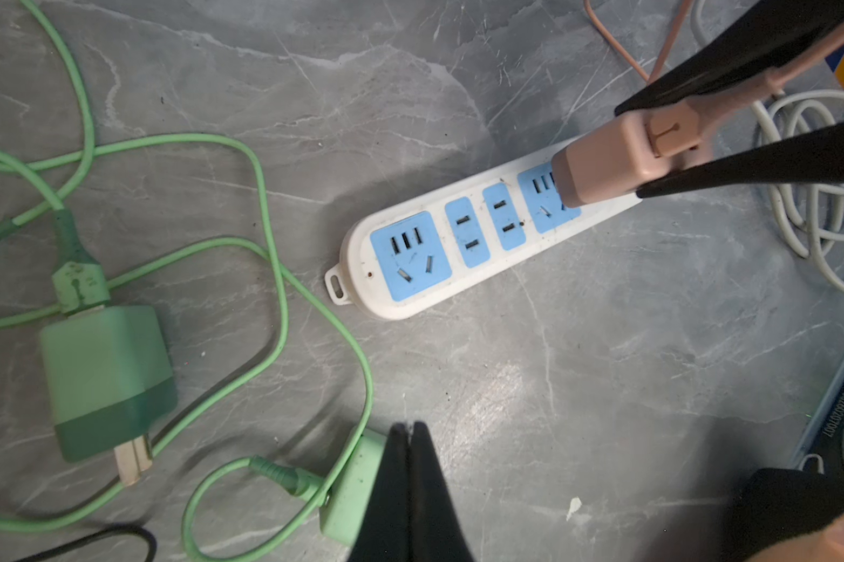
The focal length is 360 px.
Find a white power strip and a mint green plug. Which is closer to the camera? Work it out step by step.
White power strip: at (464, 249), depth ≈ 19.0 cm
Mint green plug: at (350, 490), depth ≈ 16.1 cm
Comparison: 16.1 < 19.0
Closer: mint green plug
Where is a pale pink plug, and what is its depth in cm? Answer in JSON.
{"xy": [602, 165], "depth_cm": 14.7}
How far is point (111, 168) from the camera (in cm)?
17.3
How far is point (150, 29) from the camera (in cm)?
18.6
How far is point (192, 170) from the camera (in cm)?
18.3
